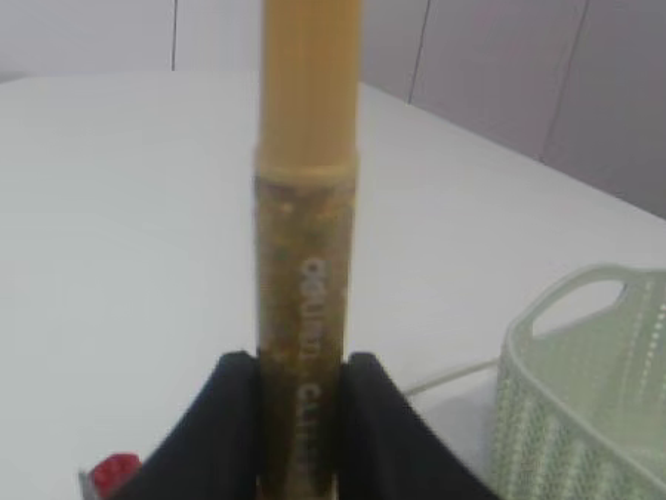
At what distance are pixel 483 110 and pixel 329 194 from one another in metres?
1.16

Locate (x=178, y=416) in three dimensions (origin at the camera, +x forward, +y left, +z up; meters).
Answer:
(0.346, 0.073, -0.079)

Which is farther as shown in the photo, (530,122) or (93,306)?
(530,122)

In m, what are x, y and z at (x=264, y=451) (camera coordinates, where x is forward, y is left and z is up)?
(0.112, 0.011, -0.031)

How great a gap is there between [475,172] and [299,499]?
60.1 cm

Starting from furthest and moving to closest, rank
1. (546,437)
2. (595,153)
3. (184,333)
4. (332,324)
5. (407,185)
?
(595,153)
(407,185)
(184,333)
(546,437)
(332,324)

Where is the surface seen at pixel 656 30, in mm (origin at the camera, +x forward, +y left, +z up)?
(1157, -499, 342)

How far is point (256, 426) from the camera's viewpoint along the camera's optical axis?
106 mm

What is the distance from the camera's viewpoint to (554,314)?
0.48 meters

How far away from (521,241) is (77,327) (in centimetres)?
33.9

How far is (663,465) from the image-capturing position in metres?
0.36

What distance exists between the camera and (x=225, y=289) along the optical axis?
17.67 inches

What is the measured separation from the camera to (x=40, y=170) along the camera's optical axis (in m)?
0.56

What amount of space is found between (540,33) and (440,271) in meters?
0.82

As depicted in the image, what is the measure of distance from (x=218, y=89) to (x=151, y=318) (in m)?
0.46

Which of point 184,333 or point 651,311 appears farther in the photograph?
point 184,333

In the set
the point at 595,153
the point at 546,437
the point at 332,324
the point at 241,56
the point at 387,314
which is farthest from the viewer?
the point at 595,153

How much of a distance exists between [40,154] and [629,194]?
3.212ft

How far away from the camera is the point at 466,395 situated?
1.287 ft

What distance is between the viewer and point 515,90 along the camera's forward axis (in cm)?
123.0

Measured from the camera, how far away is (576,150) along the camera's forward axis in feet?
4.25

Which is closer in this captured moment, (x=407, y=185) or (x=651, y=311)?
(x=651, y=311)

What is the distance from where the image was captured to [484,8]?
3.619 feet
